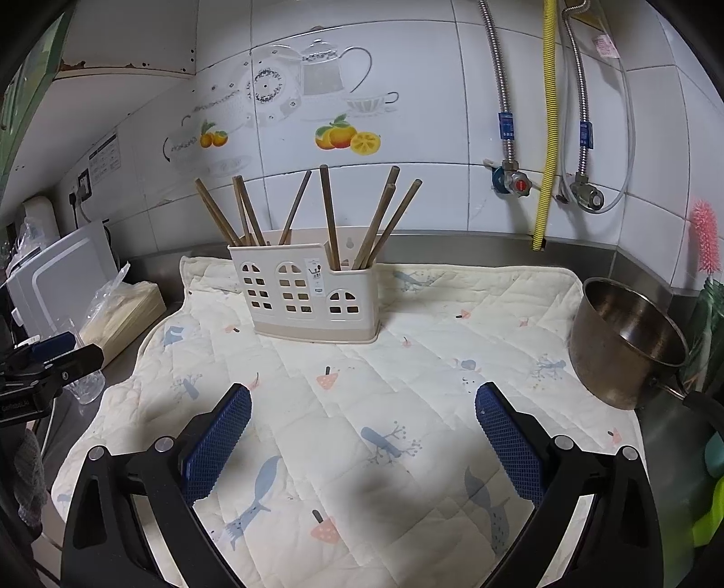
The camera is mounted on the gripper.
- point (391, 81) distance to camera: 30.5 cm
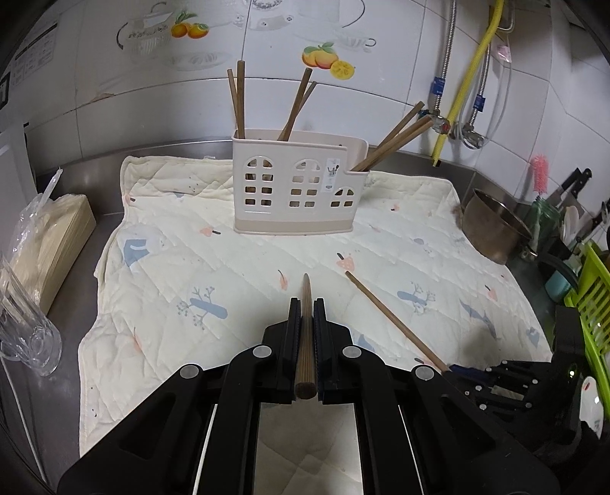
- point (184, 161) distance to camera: 32.6 cm
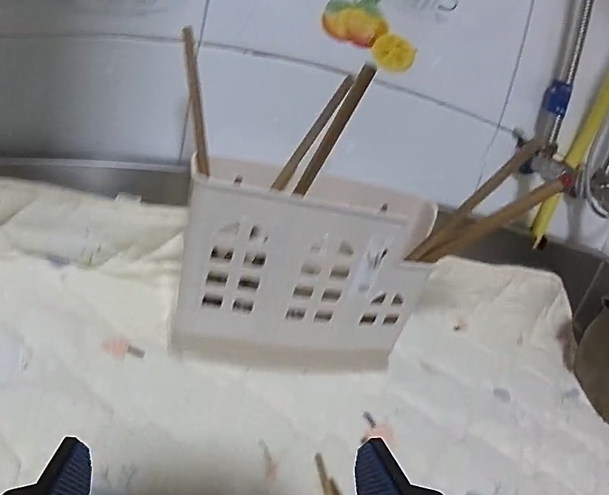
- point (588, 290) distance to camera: 63.5 cm
